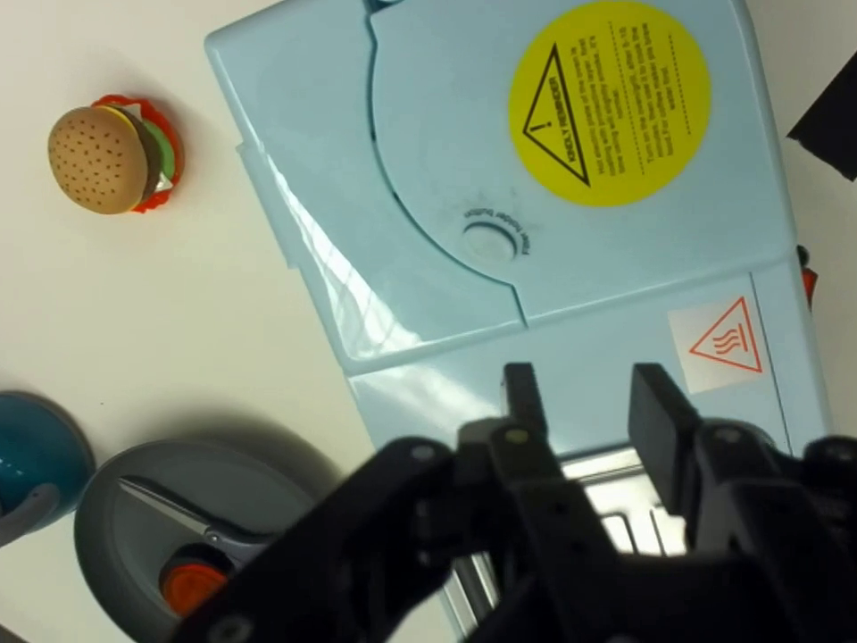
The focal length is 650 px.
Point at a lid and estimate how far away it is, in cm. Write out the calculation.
Pixel: (447, 144)
Edge pixels: (388, 180), (765, 92)
Size in the image = √((765 - 388)² + (180 - 92)²) = 387 px
Physical size ≈ 12.8 cm
Depth = focal length × physical size / size in the image = 650 × 12.8 / 387 = 21.5 cm
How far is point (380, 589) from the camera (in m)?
0.11
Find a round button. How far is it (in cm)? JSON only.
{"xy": [491, 241], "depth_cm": 23.7}
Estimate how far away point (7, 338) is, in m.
0.56
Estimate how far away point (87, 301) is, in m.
0.53
